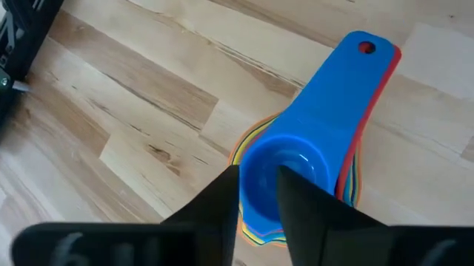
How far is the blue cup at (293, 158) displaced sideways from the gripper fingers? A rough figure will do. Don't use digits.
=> Two centimetres right.
